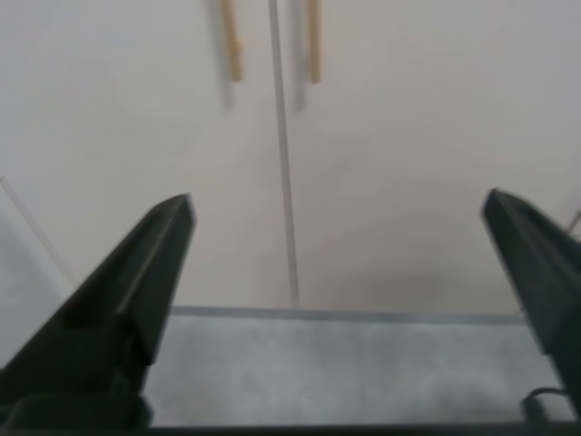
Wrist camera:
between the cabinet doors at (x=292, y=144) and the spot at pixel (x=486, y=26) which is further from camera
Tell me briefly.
The cabinet doors at (x=292, y=144) is farther.

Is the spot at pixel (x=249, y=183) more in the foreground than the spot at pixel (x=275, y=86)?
no

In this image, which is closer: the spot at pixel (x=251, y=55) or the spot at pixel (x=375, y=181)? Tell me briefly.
Going with the spot at pixel (x=251, y=55).

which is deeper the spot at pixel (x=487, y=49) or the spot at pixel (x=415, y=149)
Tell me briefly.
The spot at pixel (x=415, y=149) is further away.

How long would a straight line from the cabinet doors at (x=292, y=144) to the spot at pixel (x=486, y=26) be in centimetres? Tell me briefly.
~22.2 cm

